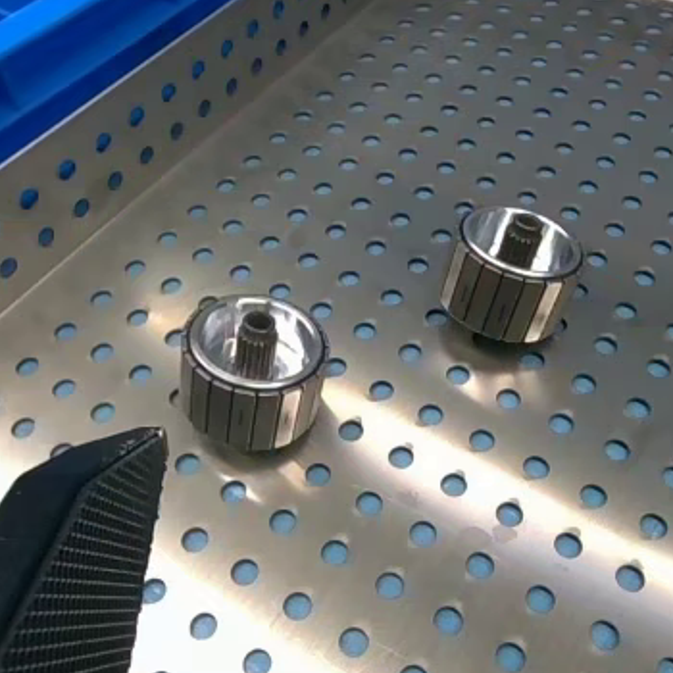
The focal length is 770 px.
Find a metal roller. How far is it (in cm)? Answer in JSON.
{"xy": [489, 268], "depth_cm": 20.9}
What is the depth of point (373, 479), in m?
0.20
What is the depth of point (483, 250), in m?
0.22
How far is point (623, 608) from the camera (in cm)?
18.1
